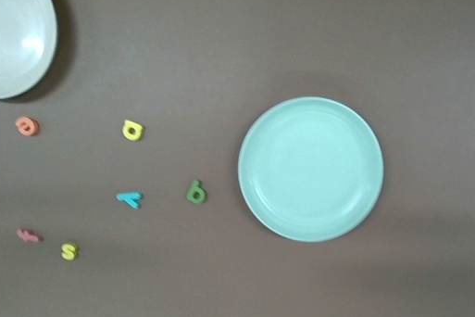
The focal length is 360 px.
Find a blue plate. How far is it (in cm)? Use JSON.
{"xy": [312, 161], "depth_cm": 51.1}
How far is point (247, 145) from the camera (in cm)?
49.2
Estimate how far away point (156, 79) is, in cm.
50.1
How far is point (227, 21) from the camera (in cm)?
48.1
